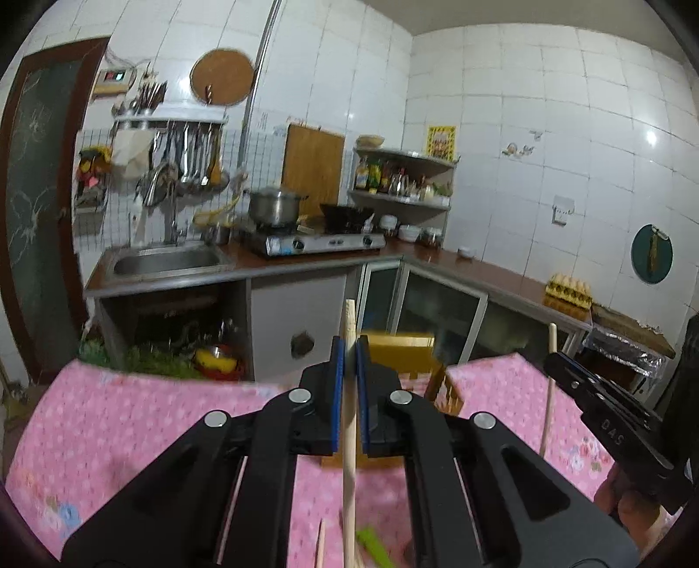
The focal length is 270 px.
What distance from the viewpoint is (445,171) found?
5.890 ft

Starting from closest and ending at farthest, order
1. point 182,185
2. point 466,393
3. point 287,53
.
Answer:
point 466,393 → point 182,185 → point 287,53

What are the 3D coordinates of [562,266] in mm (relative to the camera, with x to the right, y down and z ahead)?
(1321, -72, 1281)

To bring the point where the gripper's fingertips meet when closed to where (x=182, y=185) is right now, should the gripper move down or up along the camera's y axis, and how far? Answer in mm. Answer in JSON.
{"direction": "up", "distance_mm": 453}

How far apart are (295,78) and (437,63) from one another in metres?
1.257

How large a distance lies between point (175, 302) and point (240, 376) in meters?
0.471

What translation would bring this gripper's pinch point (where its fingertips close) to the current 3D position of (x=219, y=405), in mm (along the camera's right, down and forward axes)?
(-198, 159, 214)

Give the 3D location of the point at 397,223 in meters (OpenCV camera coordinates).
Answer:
(0.378, -0.429, 2.039)

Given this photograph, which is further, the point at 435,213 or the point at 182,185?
the point at 435,213

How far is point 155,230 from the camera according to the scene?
3.563ft

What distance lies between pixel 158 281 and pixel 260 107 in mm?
1096

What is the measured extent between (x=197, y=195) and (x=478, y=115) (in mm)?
1887

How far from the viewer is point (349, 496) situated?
0.087 m

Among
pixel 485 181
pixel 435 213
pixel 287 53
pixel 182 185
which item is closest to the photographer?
pixel 182 185

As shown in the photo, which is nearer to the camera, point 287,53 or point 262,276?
point 262,276

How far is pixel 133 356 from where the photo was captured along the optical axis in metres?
0.832

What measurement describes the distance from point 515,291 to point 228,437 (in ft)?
4.408

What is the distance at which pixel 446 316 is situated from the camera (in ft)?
4.540

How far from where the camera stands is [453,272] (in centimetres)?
129.3

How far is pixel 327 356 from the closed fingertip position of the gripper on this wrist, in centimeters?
141.7

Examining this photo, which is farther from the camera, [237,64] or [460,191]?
[460,191]

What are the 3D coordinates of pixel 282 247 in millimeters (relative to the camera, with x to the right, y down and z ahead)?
(-269, -126, 1060)

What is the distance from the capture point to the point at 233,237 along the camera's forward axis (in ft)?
4.270

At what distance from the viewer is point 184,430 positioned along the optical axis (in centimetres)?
28.0

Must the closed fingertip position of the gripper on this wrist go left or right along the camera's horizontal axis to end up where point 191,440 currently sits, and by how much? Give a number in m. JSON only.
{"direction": "left", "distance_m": 0.042}

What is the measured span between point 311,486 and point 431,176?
200.5cm

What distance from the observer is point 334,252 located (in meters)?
1.276
